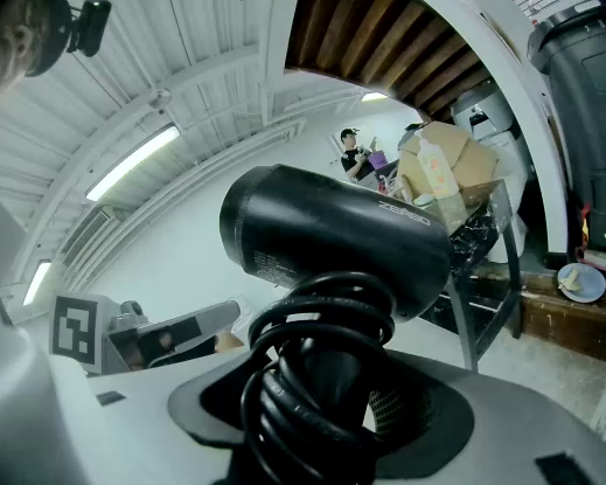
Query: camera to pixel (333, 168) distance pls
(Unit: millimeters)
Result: 3207
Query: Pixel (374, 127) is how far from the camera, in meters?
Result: 3.262
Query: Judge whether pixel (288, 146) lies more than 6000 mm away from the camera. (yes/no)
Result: no
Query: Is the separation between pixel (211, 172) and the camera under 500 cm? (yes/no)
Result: yes
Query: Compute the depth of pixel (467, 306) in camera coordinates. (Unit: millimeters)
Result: 350
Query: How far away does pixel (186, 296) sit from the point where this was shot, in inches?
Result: 103.5
